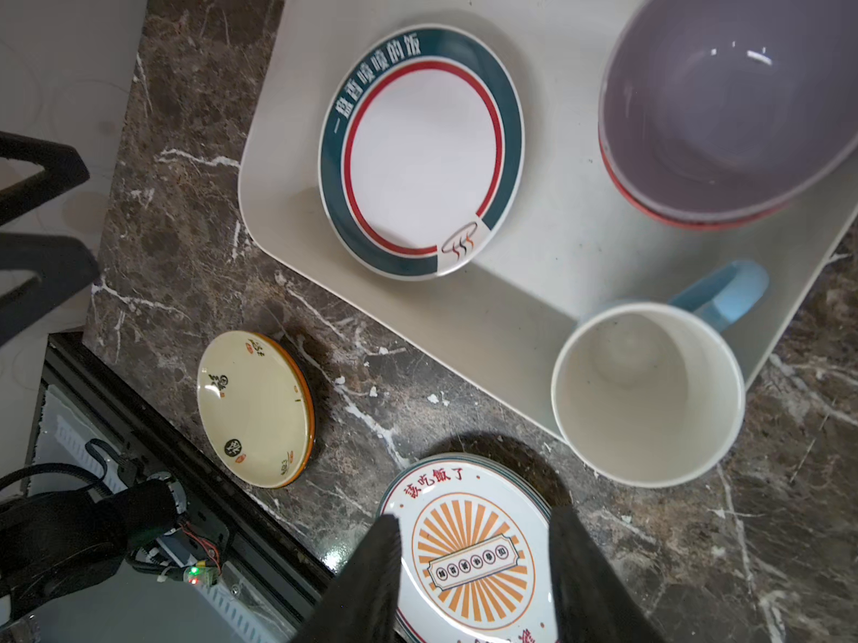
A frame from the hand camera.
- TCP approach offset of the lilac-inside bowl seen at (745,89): 16.8 cm.
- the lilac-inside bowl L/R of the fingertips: Right.
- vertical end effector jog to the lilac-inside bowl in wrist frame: Up 10.5 cm.
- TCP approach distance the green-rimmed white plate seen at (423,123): 27.7 cm.
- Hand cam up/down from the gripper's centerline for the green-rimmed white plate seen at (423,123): Up.
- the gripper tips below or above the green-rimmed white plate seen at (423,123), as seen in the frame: Below.
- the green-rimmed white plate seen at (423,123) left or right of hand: Left.
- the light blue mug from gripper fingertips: 20.5 cm.
